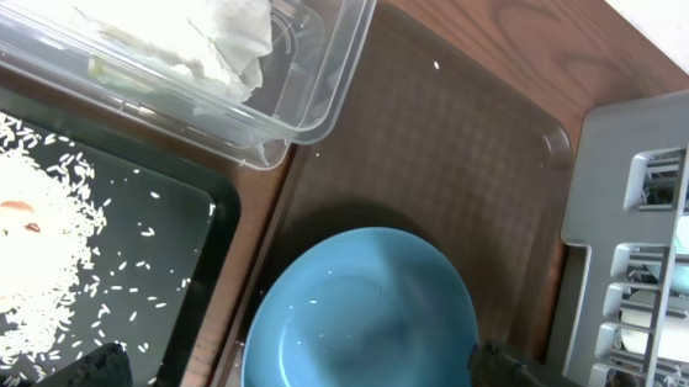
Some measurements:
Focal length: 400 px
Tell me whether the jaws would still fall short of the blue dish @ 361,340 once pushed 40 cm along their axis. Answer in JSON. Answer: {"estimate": false}
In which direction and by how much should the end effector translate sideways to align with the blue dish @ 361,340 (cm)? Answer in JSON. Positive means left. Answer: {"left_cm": -5.4}
